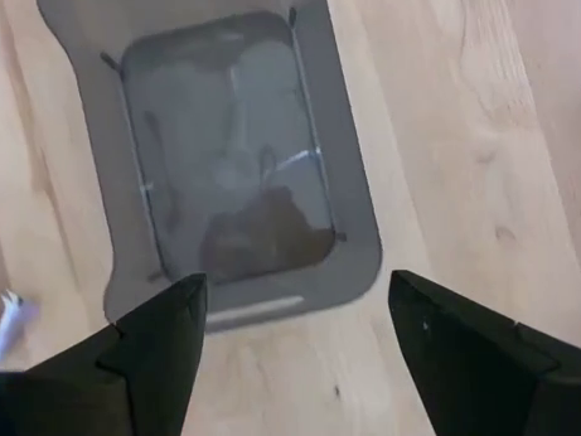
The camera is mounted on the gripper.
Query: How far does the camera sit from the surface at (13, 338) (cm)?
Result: Its depth is about 26.2 centimeters.
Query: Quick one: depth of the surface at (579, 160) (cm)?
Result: It's about 28.2 centimeters away.
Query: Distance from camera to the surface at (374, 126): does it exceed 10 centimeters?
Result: Yes
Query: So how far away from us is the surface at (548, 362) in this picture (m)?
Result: The surface at (548, 362) sits about 0.063 meters away.
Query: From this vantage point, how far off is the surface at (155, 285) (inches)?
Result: Its depth is about 9.8 inches.
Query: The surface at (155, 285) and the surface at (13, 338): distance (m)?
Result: That's roughly 0.113 meters.
